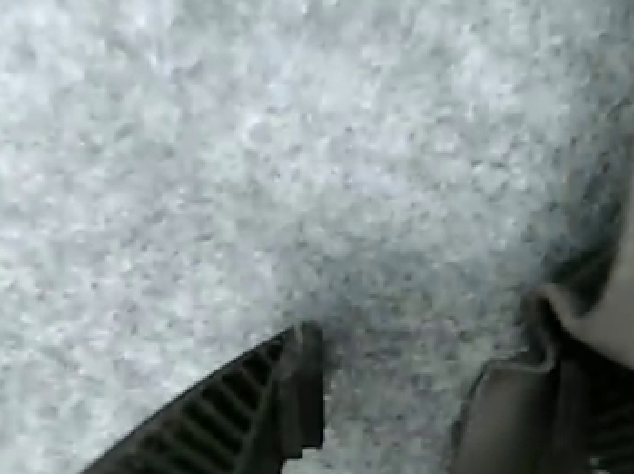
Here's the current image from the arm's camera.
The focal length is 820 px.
The spot at pixel [64, 148] is at a depth of 9.9 centimetres.
The camera is separated from the spot at pixel [226, 227] by 10.4 centimetres.
The range from the camera to the spot at pixel [444, 144] is 10.0 centimetres.
The spot at pixel [406, 204] appears at a camera distance of 10.3 centimetres.
The camera's distance to the spot at pixel [482, 280] comes out to 10.8 centimetres.
The z-distance from the camera to the spot at pixel [306, 111] is 9.7 centimetres.
